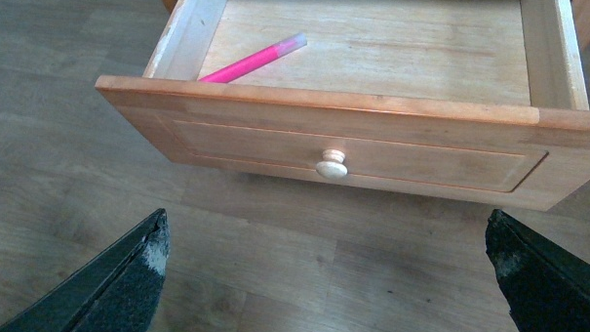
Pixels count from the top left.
Quick one: fingertip distance to the pink marker? Report lengths in inches. 12.8
Are the gripper fingertips closer than 8 inches to the drawer near [438, 70]? no
How far forward until the jaws are level with the small round knob? Report lengths in inches. 6.7
Which way, and how far, should the hand shift sideways to be centered on the small round knob? Report lengths in inches. 0.9 right
